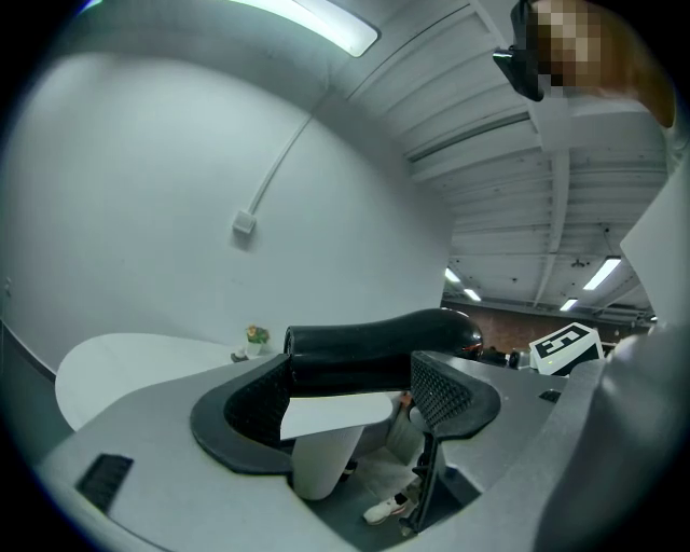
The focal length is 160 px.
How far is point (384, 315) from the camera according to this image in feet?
3.935

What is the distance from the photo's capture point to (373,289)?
1.120 metres

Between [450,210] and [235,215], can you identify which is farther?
[450,210]

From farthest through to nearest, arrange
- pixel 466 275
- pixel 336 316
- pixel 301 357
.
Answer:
pixel 466 275 → pixel 336 316 → pixel 301 357

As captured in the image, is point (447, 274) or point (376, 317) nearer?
point (376, 317)

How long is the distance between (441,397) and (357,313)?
101.0 cm

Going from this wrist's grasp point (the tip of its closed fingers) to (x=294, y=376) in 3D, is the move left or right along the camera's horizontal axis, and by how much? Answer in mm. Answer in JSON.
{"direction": "left", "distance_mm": 41}

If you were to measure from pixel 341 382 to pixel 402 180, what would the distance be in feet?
4.997

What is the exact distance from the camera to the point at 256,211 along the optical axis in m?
0.681

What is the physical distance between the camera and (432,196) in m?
1.527

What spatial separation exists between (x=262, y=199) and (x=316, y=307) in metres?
0.626

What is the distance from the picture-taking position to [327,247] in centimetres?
90.3

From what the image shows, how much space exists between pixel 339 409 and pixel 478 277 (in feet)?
14.592

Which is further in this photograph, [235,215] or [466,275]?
[466,275]

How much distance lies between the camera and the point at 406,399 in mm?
1316

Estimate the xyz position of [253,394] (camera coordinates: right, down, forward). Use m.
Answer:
(-0.041, 0.052, 0.056)

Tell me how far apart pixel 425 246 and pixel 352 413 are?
4.746 ft

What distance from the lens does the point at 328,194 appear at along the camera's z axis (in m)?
0.879

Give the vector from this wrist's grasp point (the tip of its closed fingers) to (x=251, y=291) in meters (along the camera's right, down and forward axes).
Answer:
(-0.457, 0.019, 0.591)

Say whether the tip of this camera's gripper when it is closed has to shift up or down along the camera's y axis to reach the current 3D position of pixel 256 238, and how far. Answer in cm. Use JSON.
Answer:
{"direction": "up", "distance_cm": 22.9}

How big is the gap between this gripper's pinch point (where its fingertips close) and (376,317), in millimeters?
1096

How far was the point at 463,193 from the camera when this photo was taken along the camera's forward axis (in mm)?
1439

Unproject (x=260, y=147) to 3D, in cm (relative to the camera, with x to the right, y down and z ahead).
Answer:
(-44.2, -65.8, 64.3)

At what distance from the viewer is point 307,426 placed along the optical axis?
1.188 ft

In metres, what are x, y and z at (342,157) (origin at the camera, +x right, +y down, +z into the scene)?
(-0.032, -0.756, 0.907)

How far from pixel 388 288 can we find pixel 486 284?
411.7 centimetres

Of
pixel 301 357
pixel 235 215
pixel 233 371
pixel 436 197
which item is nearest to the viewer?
pixel 233 371
